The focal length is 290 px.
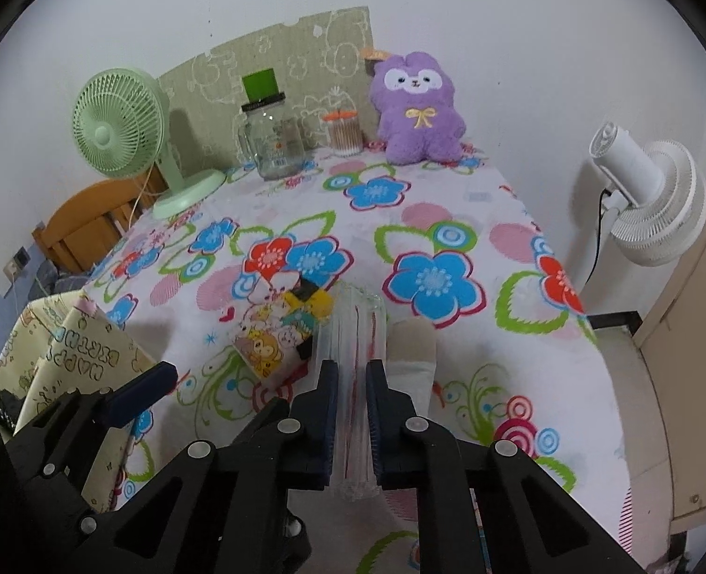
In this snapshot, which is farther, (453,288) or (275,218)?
(275,218)

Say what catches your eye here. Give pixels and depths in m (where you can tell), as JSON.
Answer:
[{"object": "flowered tablecloth", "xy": [437, 280], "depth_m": 0.225}, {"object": "clear zip bag", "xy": [353, 322]}, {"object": "cartoon-printed soft pack", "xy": [273, 341], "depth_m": 0.176}, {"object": "folded white cloth", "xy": [413, 351], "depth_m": 0.166}]

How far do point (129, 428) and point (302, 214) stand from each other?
0.295 m

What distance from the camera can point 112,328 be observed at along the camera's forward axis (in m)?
0.160

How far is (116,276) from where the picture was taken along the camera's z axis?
0.346m

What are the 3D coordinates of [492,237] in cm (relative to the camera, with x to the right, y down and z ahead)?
(13.4, -4.8, 25.2)

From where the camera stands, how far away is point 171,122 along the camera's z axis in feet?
1.595

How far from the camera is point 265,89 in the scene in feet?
1.146

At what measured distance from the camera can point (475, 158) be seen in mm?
395

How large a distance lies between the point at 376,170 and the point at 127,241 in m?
0.485

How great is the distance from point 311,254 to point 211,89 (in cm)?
48.6

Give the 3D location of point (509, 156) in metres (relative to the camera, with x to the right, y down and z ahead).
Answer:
(0.329, -0.276, 0.498)

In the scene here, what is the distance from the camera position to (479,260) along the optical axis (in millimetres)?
233

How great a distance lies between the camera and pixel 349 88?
448mm

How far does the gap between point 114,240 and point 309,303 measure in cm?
93.0

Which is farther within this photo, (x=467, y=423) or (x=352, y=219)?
(x=352, y=219)

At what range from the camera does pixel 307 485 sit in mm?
63
